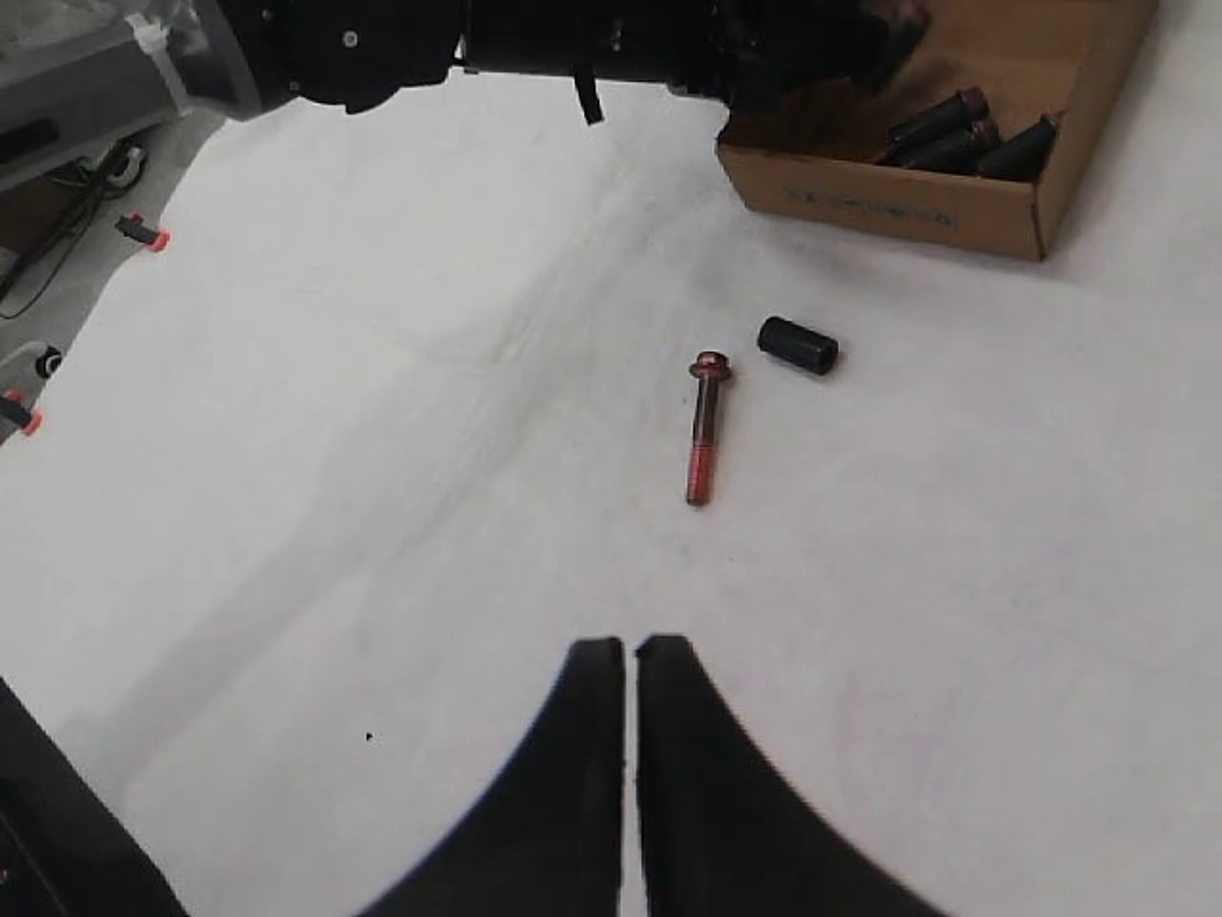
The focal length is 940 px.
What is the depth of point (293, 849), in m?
0.453
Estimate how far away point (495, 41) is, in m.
0.358
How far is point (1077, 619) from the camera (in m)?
0.344
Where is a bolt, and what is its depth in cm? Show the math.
Position in the image: (711, 367)
Endpoints: (706, 503), (710, 352)
Size in pixels = sqrt((710 - 706)^2 + (503 - 352)^2) = 151 px
Actual size: about 7.1 cm
Depth = focal length * actual size / size in pixels = 940 * 7.1 / 151 = 44.2 cm
